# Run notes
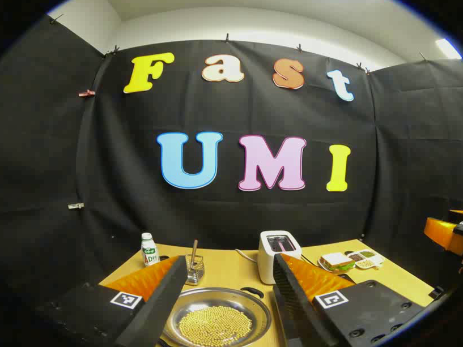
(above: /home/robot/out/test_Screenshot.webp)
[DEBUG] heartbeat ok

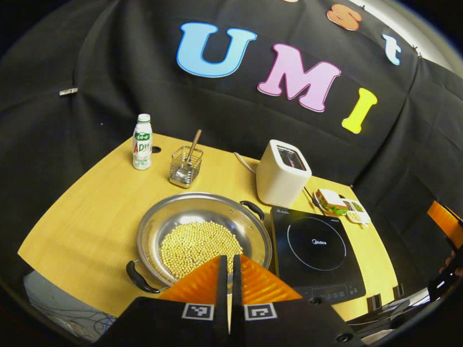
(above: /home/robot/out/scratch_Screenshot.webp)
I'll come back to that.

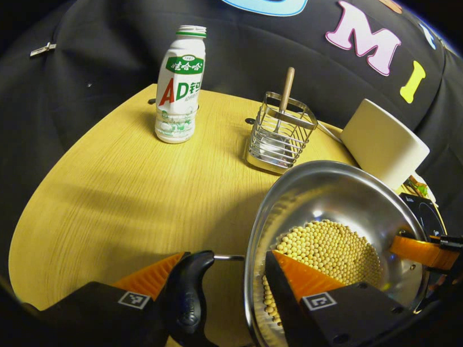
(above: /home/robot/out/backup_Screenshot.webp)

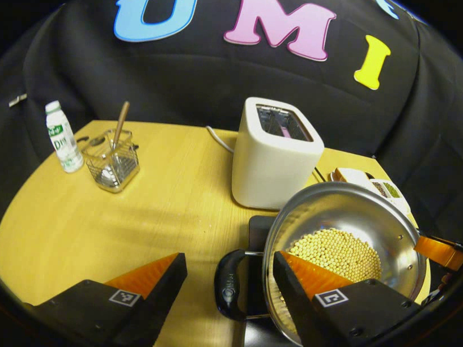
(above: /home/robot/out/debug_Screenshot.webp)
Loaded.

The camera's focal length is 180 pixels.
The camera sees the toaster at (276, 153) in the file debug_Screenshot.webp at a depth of 248 millimeters.
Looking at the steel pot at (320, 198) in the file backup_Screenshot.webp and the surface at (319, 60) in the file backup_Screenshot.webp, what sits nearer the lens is the steel pot at (320, 198) in the file backup_Screenshot.webp.
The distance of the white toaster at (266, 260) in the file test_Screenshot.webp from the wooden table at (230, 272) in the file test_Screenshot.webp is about 195 millimeters.
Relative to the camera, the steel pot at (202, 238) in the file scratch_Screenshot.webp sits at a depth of 396 millimeters.
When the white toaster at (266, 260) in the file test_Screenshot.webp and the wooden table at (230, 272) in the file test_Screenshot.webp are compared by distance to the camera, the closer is the white toaster.
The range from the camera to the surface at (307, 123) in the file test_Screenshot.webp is 913 millimeters.
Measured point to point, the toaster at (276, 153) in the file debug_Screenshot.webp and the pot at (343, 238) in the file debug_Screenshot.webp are 193 millimeters apart.
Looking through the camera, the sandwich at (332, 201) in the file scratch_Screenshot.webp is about 576 millimeters away.
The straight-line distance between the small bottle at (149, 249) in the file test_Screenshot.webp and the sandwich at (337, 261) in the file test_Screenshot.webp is 686 millimeters.
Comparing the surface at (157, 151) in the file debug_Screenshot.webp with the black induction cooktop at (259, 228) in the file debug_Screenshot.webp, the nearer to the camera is the black induction cooktop at (259, 228) in the file debug_Screenshot.webp.
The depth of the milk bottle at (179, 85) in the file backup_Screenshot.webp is 192 millimeters.
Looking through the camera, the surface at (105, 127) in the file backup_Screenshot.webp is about 244 millimeters away.
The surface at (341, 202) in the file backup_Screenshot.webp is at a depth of 217 millimeters.
